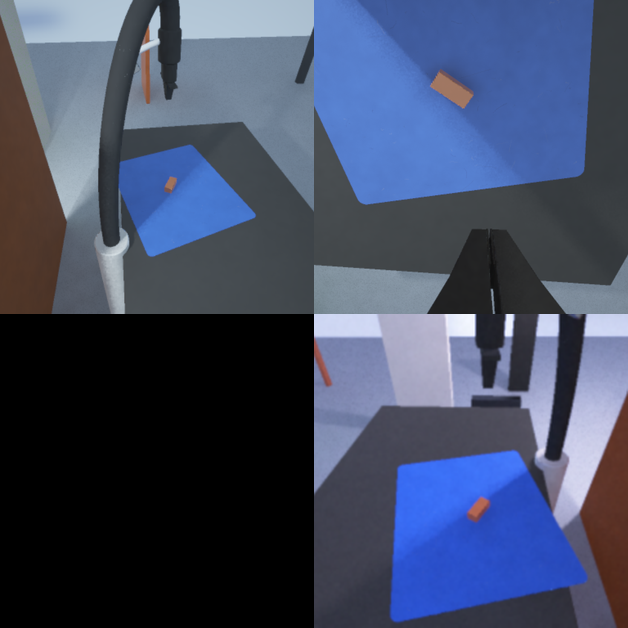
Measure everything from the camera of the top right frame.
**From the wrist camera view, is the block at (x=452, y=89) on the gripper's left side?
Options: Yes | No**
Yes

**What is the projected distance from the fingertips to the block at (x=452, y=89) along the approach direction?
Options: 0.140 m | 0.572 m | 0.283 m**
0.283 m

